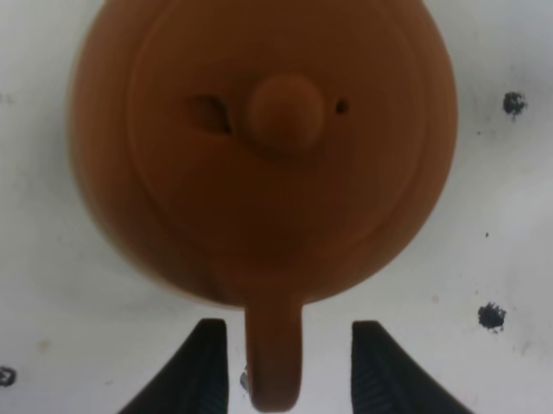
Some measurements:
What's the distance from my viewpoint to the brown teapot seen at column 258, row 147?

Depth: 0.094 m.

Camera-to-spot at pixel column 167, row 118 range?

0.095 m or so.

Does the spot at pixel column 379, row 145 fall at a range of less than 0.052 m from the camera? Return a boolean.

false

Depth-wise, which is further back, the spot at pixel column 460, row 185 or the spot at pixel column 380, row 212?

My answer is the spot at pixel column 460, row 185.

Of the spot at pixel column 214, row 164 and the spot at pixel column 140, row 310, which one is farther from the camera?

the spot at pixel column 140, row 310

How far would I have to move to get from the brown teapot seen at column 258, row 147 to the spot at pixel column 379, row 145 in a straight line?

Looks like 0.023 m.

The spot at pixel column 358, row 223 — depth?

0.103 m from the camera.

